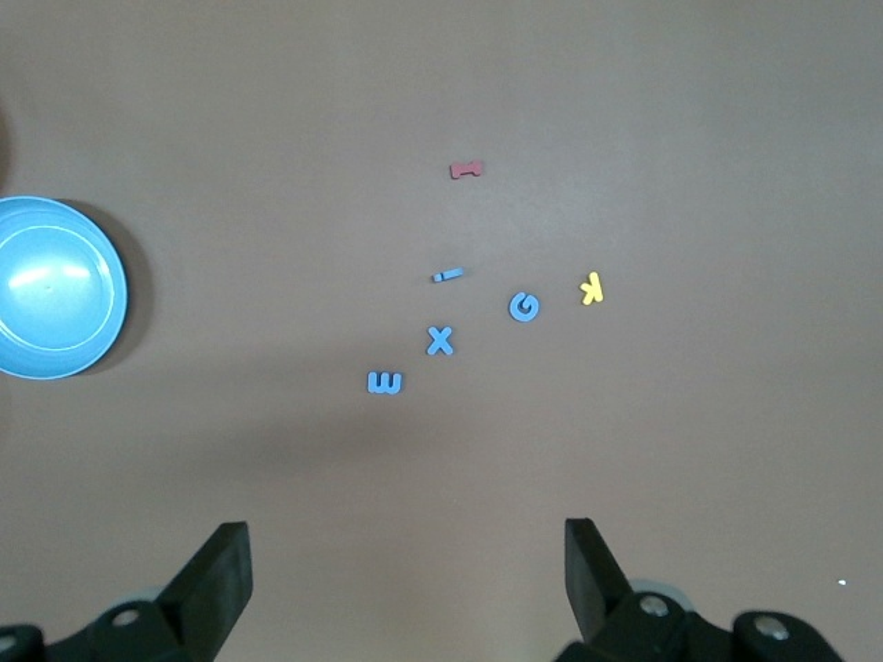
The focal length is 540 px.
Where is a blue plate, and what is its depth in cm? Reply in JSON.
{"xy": [62, 279], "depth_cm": 59.1}
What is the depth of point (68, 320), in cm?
59.6
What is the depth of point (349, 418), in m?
0.618
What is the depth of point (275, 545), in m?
0.635
